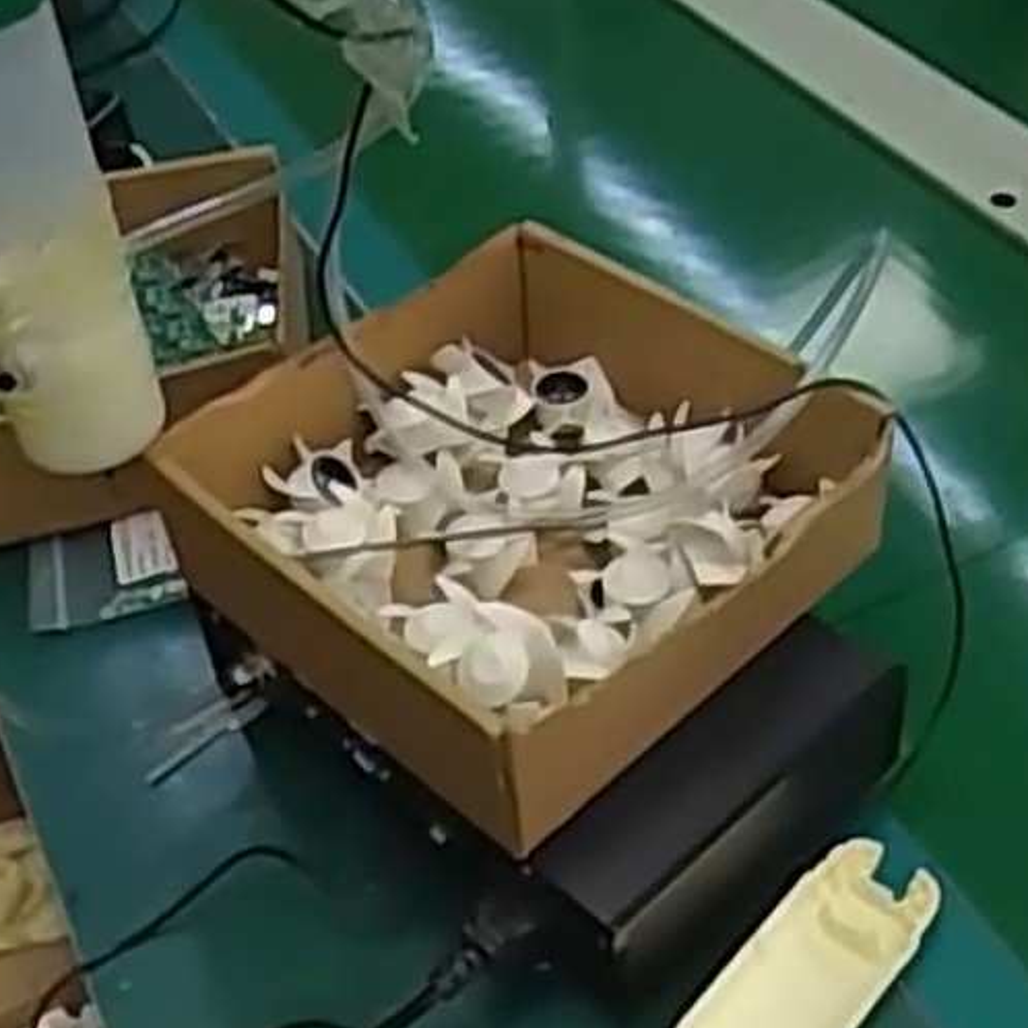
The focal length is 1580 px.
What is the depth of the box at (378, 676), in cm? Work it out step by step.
Opposite edges: (330, 710), (759, 337)
Real size ≈ 21.5 cm
Size in the image = √((759 − 330)² + (710 − 337)²) = 568 px
Depth = focal length × real size ÷ size in the image = 1580 × 21.5 ÷ 568 = 59.8 cm
